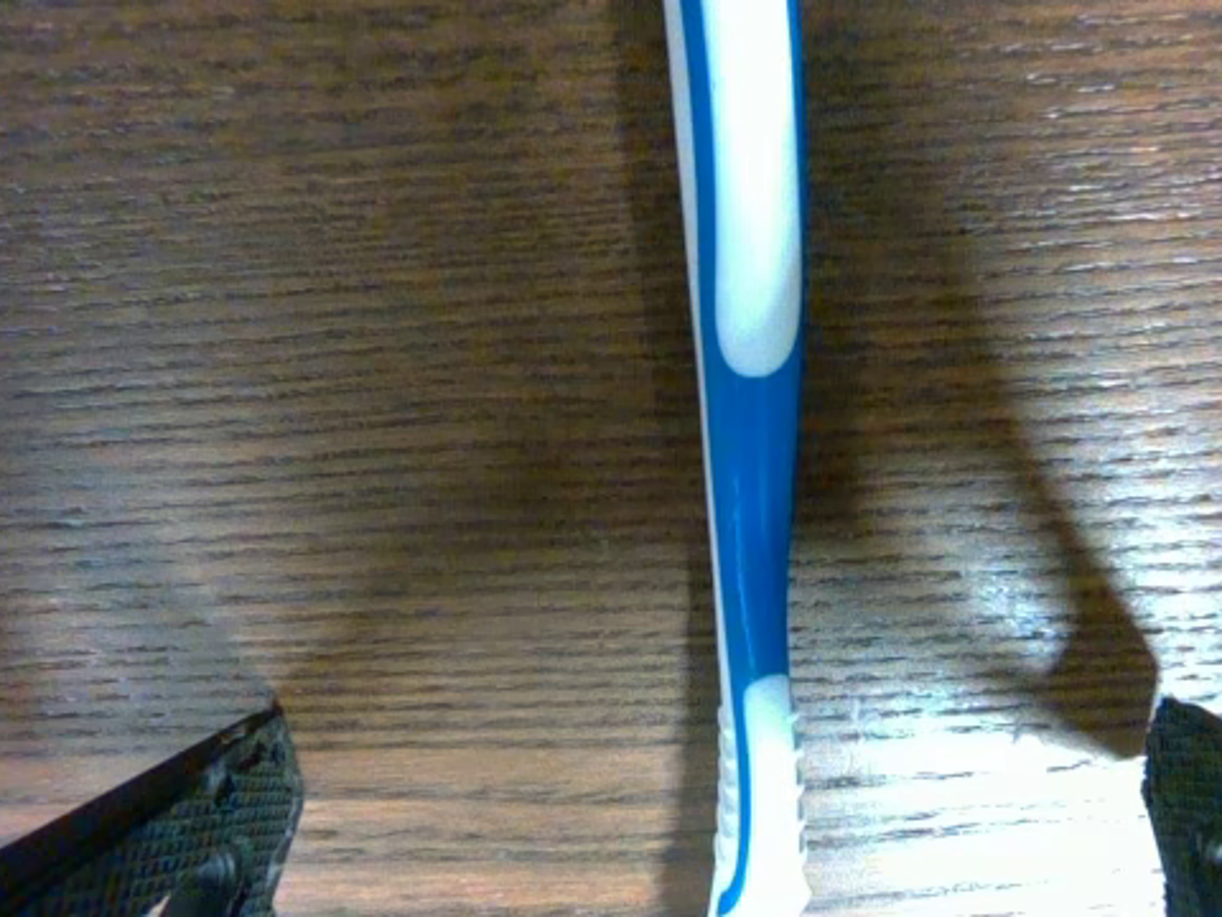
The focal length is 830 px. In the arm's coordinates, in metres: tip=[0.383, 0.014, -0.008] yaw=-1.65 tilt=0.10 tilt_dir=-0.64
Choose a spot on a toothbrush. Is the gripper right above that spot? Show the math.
Toothbrush: pixel (731, 36)
Going straight down, the gripper lands at: (689, 738)
Gap right in the image ≈ 0.002 m
Gap up in the image ≈ 0.073 m
Image right, in the arm's axes = (cos(yaw), sin(yaw)) = (cos(-1.65), sin(-1.65)) = (-0.079, -0.997)
Image up, in the arm's axes = (-sin(yaw), cos(yaw)) = (0.997, -0.079)
Move = gap right * image right + gap up * image up = 0.002 * (-0.079, -0.997) + 0.073 * (0.997, -0.079) = (0.073, -0.008) m
Target = tip + move = (0.383, 0.014) + (0.073, -0.008) = (0.456, 0.006) m
Distance to move = sqrt(0.073^2 + (-0.008)^2) = 0.073 m
Lined up (within 0.02 m)? 0.073 >= 0.02, so no
